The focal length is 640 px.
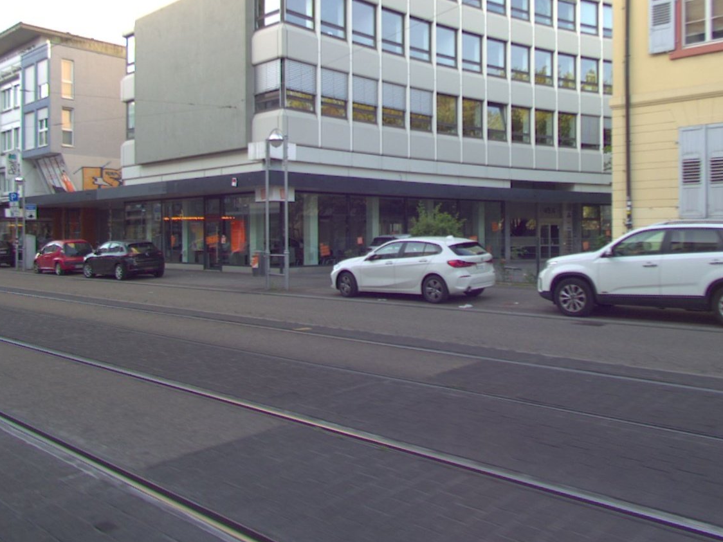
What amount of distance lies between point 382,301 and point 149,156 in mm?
18700

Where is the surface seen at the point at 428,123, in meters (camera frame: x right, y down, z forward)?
(3.14, -6.75, 29.81)

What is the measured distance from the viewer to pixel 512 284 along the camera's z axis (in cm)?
1766

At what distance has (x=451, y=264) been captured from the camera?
46.0 ft

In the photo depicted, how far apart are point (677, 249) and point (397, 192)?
15949mm

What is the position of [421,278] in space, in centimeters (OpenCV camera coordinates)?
(137, 15, 1456)

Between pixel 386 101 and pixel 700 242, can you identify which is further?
pixel 386 101

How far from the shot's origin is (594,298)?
11.7 m

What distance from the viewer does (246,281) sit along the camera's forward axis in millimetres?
22074

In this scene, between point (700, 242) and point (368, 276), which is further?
point (368, 276)

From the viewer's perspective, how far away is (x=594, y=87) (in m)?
35.8

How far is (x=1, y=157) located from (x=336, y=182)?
30513mm

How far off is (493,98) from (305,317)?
76.3 ft

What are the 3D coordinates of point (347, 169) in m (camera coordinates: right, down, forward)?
(-0.59, -4.12, 26.52)

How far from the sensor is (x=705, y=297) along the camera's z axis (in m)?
10.5

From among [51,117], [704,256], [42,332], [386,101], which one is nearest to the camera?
[42,332]

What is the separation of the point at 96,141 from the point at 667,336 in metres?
37.3

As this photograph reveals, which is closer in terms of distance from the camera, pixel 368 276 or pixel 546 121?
pixel 368 276

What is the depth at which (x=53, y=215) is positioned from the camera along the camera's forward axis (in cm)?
4155

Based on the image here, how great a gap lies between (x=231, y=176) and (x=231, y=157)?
10.5ft

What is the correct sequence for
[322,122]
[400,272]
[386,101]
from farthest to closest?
1. [386,101]
2. [322,122]
3. [400,272]

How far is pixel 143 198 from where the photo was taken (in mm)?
28919

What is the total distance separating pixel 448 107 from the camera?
31.0 meters
